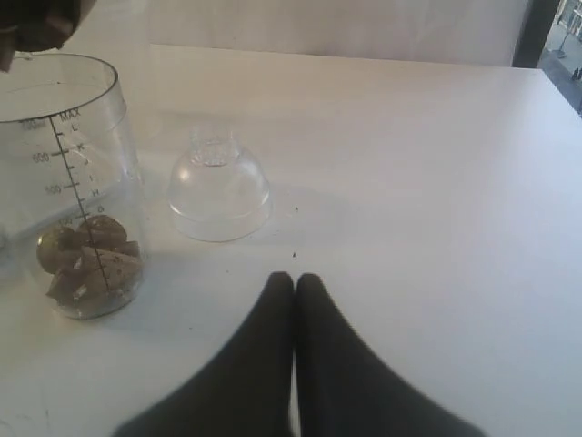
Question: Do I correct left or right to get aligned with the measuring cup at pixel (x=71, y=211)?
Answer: Left, no doubt.

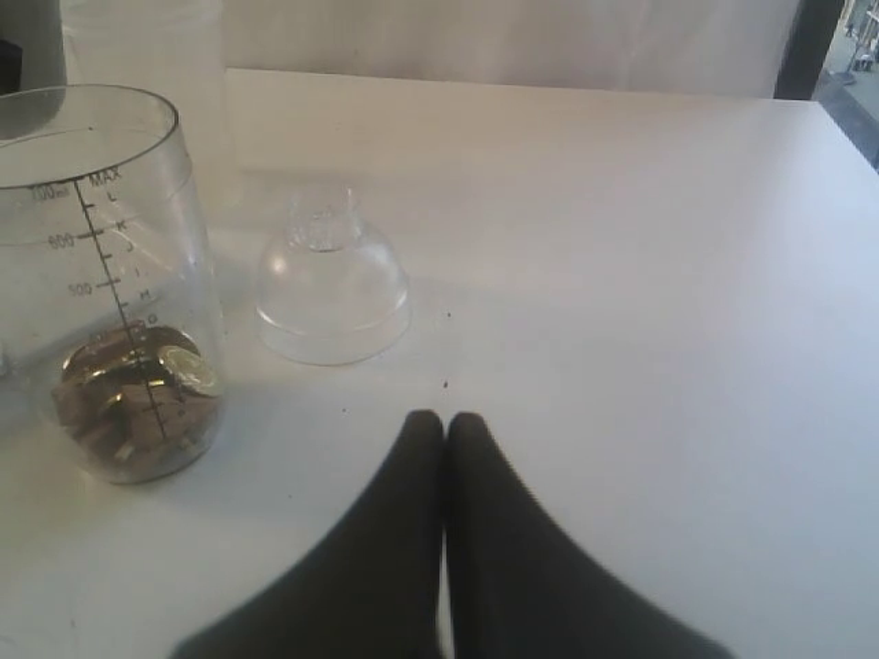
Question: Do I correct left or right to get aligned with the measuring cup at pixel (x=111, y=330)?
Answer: Left, no doubt.

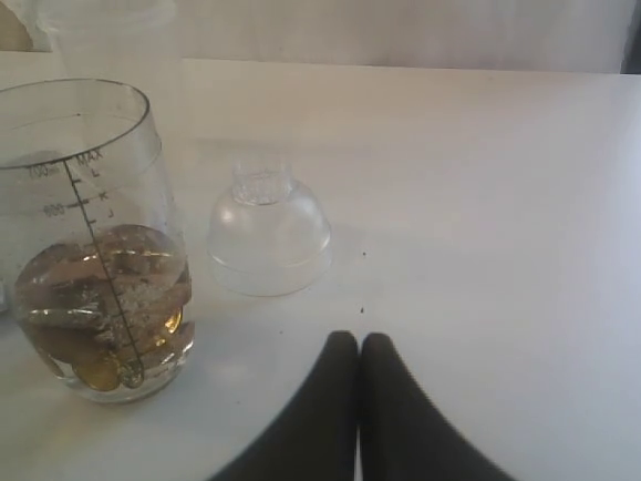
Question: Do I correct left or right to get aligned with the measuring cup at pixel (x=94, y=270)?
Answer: Left, no doubt.

